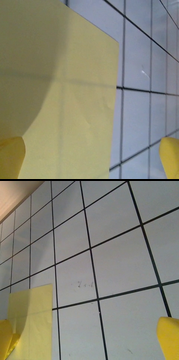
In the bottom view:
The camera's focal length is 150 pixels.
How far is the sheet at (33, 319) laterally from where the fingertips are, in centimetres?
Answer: left 11.3 centimetres
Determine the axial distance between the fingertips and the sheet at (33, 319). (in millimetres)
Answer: approximately 195 millimetres
